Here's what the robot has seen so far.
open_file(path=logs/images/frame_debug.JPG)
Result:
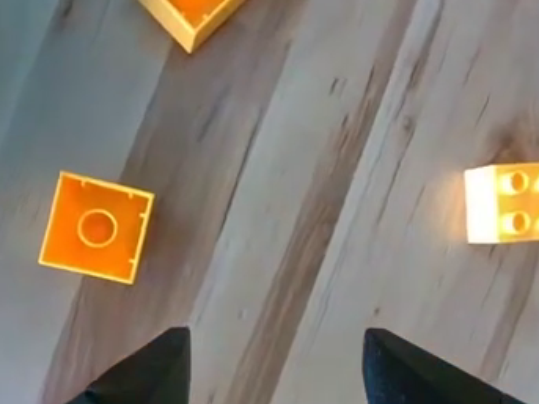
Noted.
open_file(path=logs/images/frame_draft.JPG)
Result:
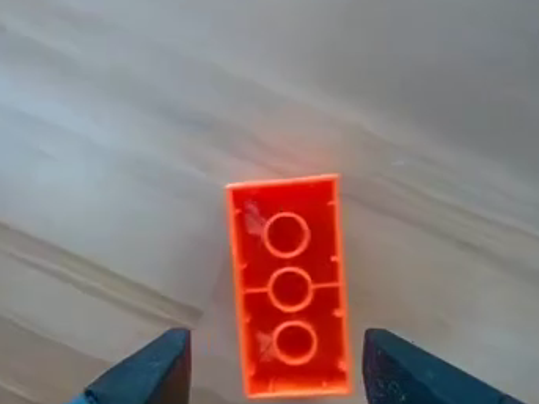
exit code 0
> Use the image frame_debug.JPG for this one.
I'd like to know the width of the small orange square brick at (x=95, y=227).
approx. 0.032 metres
